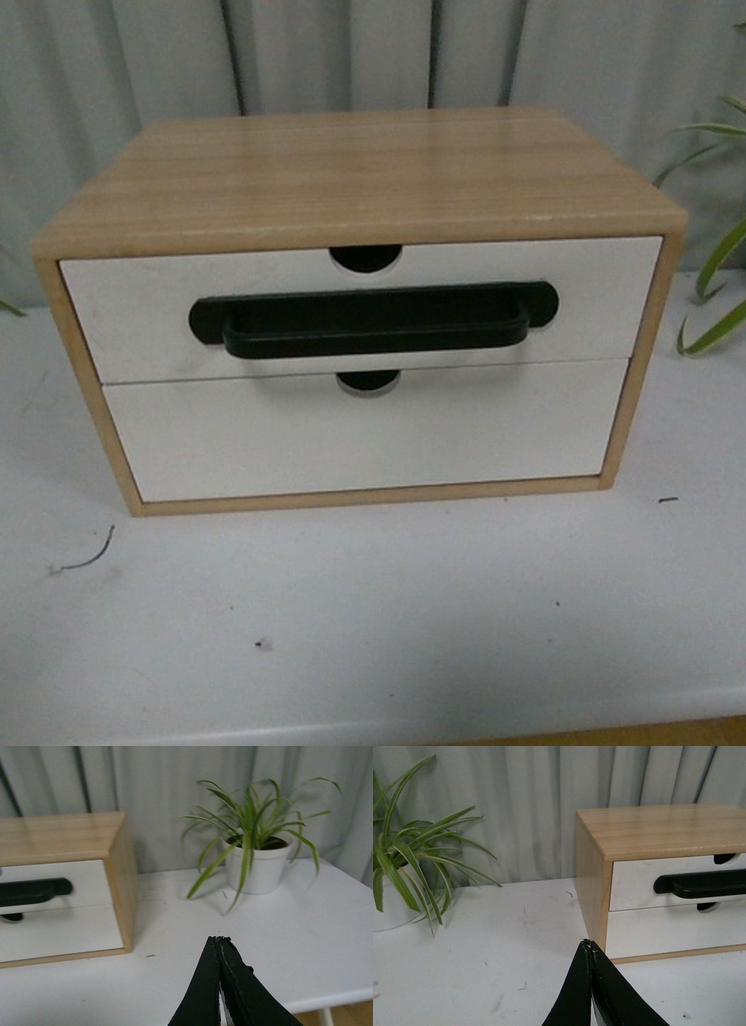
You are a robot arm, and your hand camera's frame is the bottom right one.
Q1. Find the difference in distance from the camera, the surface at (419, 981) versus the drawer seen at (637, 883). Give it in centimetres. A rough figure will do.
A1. 7

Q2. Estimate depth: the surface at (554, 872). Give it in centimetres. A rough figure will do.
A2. 68

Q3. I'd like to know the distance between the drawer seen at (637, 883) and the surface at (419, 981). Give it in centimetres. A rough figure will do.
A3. 39

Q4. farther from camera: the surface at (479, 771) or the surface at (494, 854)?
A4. surface at (494, 854)

